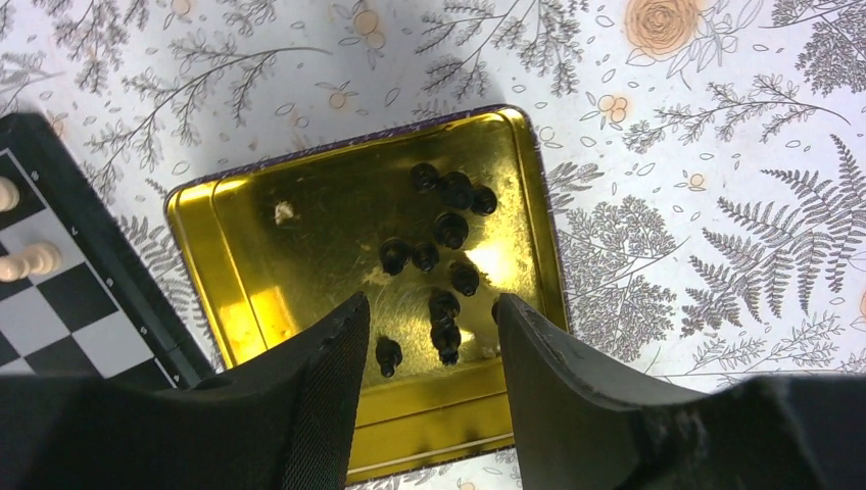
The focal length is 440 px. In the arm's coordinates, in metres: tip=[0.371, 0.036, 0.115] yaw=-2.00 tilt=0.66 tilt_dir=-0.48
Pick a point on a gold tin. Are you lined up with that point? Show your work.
Gold tin: at (284, 224)
Where the gripper would land, going straight down: (429, 243)
Offset right in the picture ≈ -0.080 m
Offset up in the picture ≈ 0.012 m
Picture right, in the arm's axes = (cos(yaw), sin(yaw)) = (cos(-2.00), sin(-2.00)) = (-0.416, -0.909)
Picture up, in the arm's axes = (-sin(yaw), cos(yaw)) = (0.909, -0.416)
Move = offset right × picture right + offset up × picture up = -0.080 × (-0.416, -0.909) + 0.012 × (0.909, -0.416) = (0.044, 0.068) m
Target = tip + move = (0.371, 0.036) + (0.044, 0.068) = (0.415, 0.104) m
Length of the move = √(0.044² + 0.068²) = 0.081 m
Lined up (within 0.02 m)? 0.081 ≥ 0.02, so no
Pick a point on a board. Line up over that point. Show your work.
Board: at (91, 324)
Where the gripper would land, going straight down: (429, 243)
Offset right in the picture ≈ -0.189 m
Offset up in the picture ≈ -0.041 m
Picture right, in the arm's axes = (cos(yaw), sin(yaw)) = (cos(-2.00), sin(-2.00)) = (-0.416, -0.909)
Picture up, in the arm's axes = (-sin(yaw), cos(yaw)) = (0.909, -0.416)
Move = offset right × picture right + offset up × picture up = -0.189 × (-0.416, -0.909) + (-0.041) × (0.909, -0.416) = (0.041, 0.189) m
Target = tip + move = (0.371, 0.036) + (0.041, 0.189) = (0.412, 0.225) m
Length of the move = √(0.041² + 0.189²) = 0.193 m
Lined up already (within 0.02 m)? 0.193 ≥ 0.02, so no
